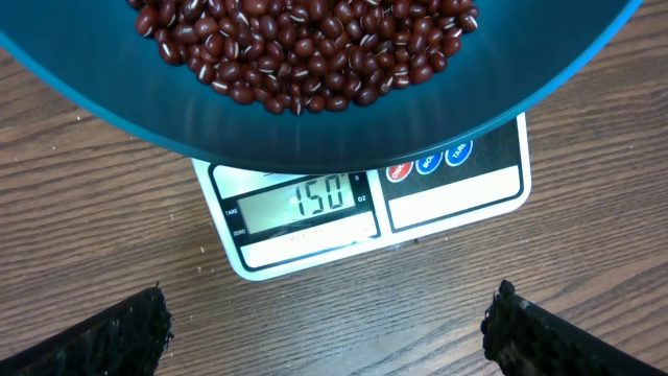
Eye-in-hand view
How far back from the lens is point (286, 312)? A rough figure will do. Spell it out.
Eighteen centimetres
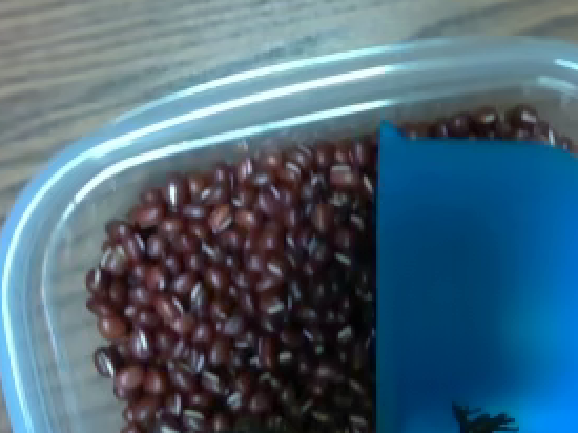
How far back from the lens is point (125, 186)? A rough figure will do. Spell it out.
Seventeen centimetres
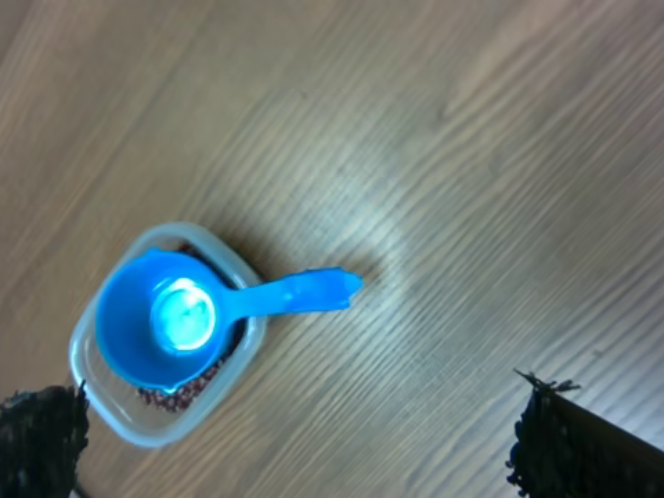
How far back from the lens is point (127, 129)? A rough figure will do. Spell it out.
Thirty-nine centimetres
